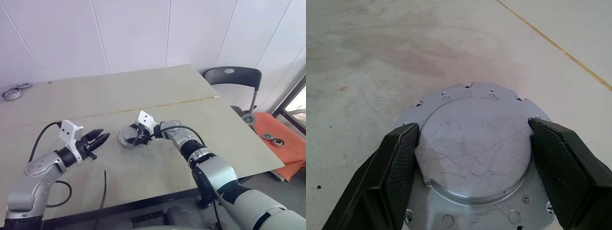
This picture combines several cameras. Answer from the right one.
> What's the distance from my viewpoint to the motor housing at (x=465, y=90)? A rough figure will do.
Looks like 5 in.
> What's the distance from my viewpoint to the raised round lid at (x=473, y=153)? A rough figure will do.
Looks like 4 in.
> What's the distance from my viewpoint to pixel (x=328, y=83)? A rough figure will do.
Looks like 7 in.
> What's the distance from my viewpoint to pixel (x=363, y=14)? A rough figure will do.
Looks like 10 in.
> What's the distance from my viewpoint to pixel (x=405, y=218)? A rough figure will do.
Looks like 3 in.
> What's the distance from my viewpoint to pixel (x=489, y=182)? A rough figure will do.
Looks like 3 in.
